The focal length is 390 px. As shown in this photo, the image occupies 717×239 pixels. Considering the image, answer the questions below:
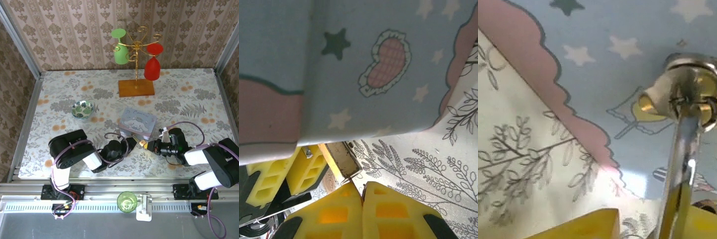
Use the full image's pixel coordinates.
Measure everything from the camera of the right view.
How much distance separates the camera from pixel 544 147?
0.106m

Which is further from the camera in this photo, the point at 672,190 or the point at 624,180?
the point at 624,180

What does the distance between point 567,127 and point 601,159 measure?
0.021m

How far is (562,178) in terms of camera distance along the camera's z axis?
0.376 feet

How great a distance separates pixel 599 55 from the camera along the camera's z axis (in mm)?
79

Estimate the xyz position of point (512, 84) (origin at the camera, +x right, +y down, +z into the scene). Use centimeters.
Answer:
(-2.0, -0.8, 9.3)

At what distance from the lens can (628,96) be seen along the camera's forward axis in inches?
3.51

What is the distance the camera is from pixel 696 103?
7.2cm

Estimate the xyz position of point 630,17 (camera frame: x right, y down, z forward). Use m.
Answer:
(0.006, -0.018, 0.066)

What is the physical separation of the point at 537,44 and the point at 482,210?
3.8cm

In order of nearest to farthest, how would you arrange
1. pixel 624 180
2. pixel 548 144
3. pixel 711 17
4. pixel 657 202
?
1. pixel 711 17
2. pixel 548 144
3. pixel 624 180
4. pixel 657 202

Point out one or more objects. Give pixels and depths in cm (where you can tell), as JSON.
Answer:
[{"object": "thin metal strip", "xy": [676, 173], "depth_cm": 6.8}, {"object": "ring", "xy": [689, 89]}]

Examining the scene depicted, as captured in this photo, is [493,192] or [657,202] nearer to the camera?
[493,192]

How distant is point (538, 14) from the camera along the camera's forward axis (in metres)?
0.073

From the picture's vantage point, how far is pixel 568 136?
116 millimetres

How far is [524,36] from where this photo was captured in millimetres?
81

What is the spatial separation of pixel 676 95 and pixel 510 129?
4.1cm
